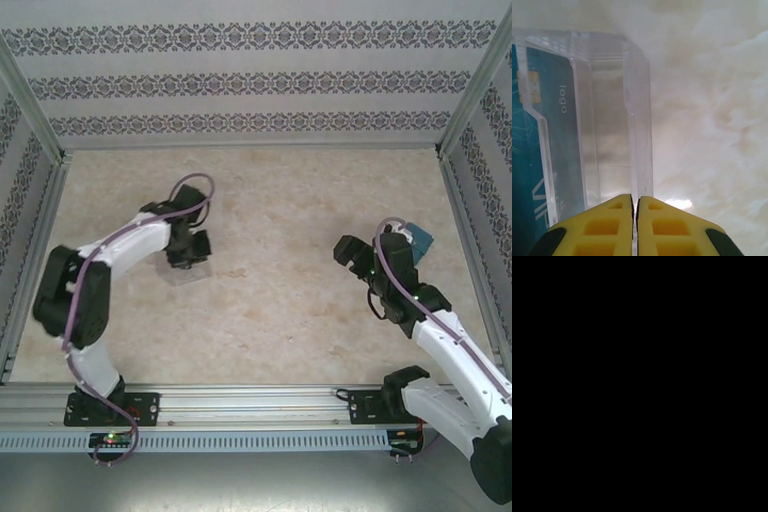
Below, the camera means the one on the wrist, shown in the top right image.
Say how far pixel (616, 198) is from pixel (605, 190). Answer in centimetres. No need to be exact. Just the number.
5
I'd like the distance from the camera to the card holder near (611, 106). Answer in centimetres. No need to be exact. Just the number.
12
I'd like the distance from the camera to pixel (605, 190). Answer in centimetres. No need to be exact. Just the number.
14
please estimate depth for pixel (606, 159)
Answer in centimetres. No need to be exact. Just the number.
13
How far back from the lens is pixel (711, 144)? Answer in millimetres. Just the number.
147
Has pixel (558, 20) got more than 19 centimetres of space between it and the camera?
no
